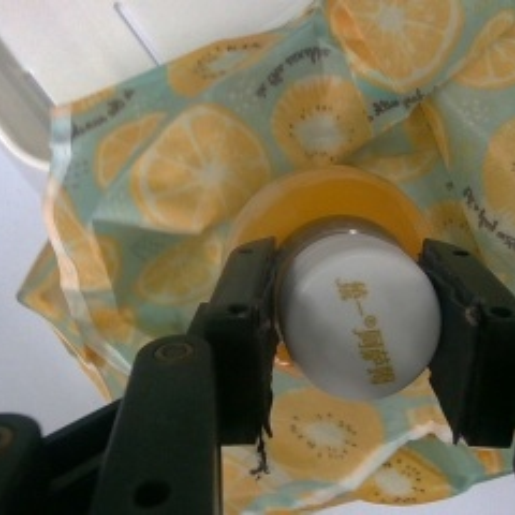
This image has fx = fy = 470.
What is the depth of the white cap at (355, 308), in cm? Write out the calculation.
Actual span ≈ 3.0 cm
Edges: (285, 344), (425, 274)
Apparent span = √((425 − 285)² + (344 − 274)²) = 157 px
Depth = focal length × actual span ÷ apparent span = 470 × 3.0 ÷ 157 = 9.0 cm
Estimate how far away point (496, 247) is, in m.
0.197
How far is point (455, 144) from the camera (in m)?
0.197
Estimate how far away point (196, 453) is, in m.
0.053
